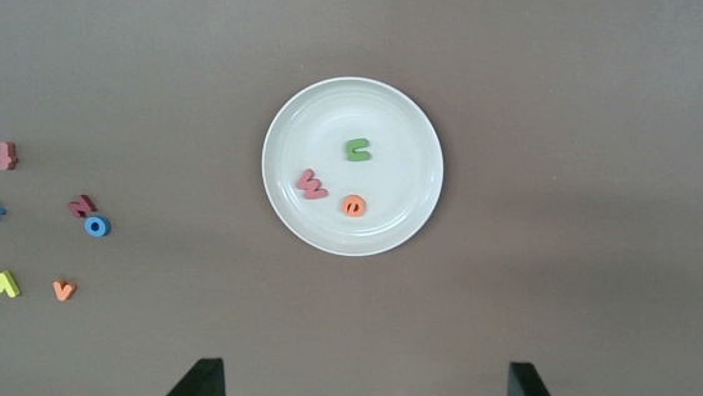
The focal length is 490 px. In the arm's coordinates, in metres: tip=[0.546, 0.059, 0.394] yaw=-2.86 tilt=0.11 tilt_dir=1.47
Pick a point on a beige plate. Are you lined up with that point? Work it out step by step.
Beige plate: pixel (400, 158)
Spot straight below the gripper: (404, 173)
Error right in the picture: about -0.004 m
Error up in the picture: about 0.017 m
Picture right, in the arm's axes = (cos(yaw), sin(yaw)) = (cos(-2.86), sin(-2.86)) = (-0.961, -0.278)
Picture up, in the arm's axes = (-sin(yaw), cos(yaw)) = (0.278, -0.961)
Move = error right * picture right + error up * picture up = -0.004 * (-0.961, -0.278) + 0.017 * (0.278, -0.961) = (0.009, -0.015) m
Target = tip + move = (0.546, 0.059) + (0.009, -0.015) = (0.555, 0.044) m
Length of the move = sqrt(0.009^2 + (-0.015)^2) = 0.017 m
Lined up (within 0.02 m)? 0.017 < 0.02, so yes
